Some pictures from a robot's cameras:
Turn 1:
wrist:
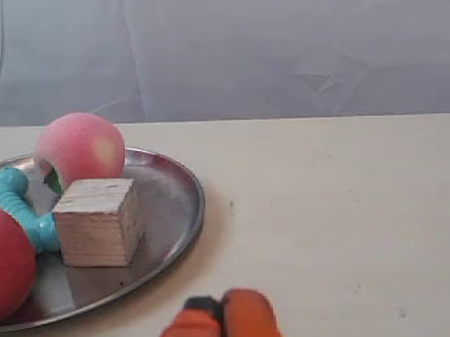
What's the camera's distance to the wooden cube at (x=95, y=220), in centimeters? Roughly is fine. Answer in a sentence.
Its depth is about 47 cm.
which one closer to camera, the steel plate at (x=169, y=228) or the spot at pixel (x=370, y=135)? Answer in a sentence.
The steel plate at (x=169, y=228) is nearer the lens.
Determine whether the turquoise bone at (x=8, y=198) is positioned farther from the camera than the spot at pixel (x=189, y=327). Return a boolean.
true
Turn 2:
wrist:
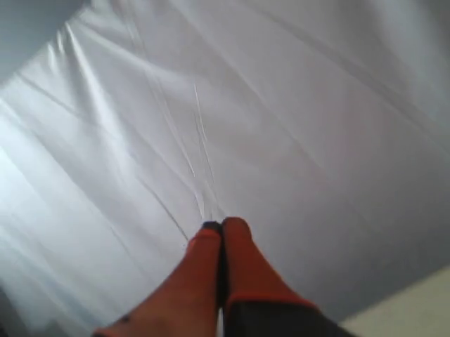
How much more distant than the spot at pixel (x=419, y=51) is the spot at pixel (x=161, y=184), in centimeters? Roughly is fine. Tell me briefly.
Estimated 17 cm.
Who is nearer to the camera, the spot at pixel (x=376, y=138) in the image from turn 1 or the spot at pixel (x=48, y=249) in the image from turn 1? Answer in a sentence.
I'd say the spot at pixel (x=48, y=249) in the image from turn 1.
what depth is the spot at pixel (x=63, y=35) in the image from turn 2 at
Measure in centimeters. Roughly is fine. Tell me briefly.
Roughly 86 cm from the viewpoint.
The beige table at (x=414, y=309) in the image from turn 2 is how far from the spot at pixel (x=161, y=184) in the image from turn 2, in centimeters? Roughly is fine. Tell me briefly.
59 cm
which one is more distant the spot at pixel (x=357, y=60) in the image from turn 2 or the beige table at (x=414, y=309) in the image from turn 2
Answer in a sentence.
The spot at pixel (x=357, y=60) in the image from turn 2, it's more distant.
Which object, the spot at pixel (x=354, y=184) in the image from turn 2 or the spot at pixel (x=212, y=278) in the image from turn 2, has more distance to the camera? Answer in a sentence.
The more distant is the spot at pixel (x=354, y=184) in the image from turn 2.
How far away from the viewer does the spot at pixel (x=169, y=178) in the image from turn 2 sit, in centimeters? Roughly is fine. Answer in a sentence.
That's 86 cm.
